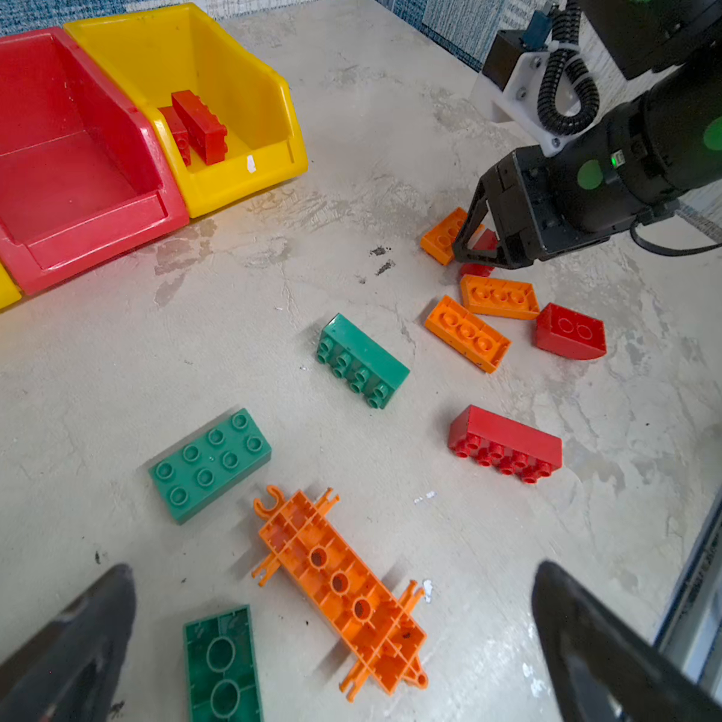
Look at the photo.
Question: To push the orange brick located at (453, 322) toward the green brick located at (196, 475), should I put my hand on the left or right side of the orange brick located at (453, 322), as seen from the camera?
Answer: Right

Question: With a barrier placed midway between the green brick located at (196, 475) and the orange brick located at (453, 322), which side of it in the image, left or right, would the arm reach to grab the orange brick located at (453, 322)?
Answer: Right

